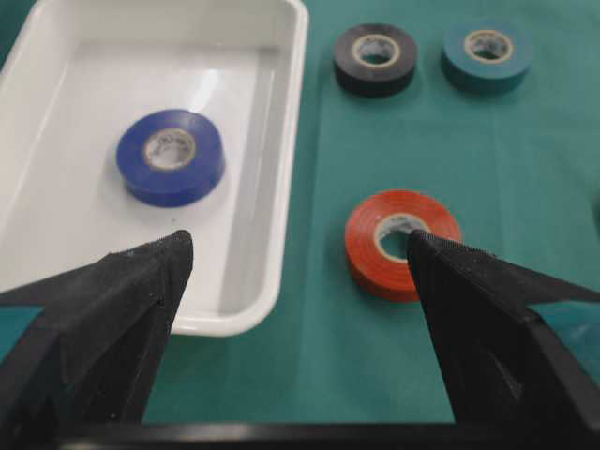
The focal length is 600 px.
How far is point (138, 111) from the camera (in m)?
0.470
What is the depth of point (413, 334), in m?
0.366
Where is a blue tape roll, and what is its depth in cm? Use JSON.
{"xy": [170, 154], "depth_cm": 43.5}
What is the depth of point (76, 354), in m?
0.099
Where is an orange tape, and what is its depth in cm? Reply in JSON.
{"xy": [390, 211], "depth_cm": 39.2}
